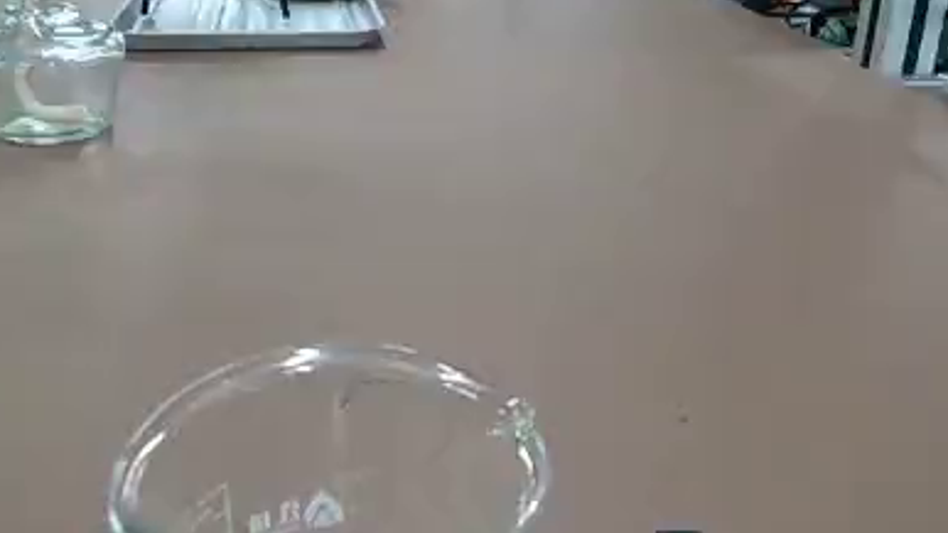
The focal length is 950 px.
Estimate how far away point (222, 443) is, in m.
0.144
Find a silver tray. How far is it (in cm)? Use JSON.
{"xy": [202, 11], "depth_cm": 76.7}
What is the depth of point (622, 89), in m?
0.602
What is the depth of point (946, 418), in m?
0.270
